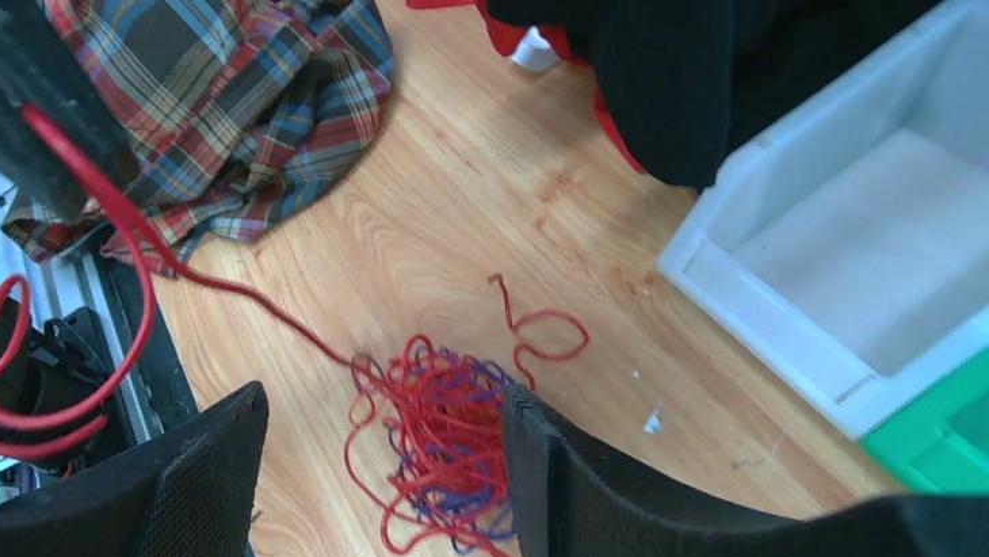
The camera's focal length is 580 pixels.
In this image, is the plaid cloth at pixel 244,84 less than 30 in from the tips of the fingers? Yes.
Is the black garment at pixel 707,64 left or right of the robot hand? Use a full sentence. Horizontally, the black garment at pixel 707,64 is offset from the gripper to the right.
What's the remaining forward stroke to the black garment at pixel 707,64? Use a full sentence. Measured along the approach axis, the fingertips are short of the black garment at pixel 707,64 by 4.5 in.
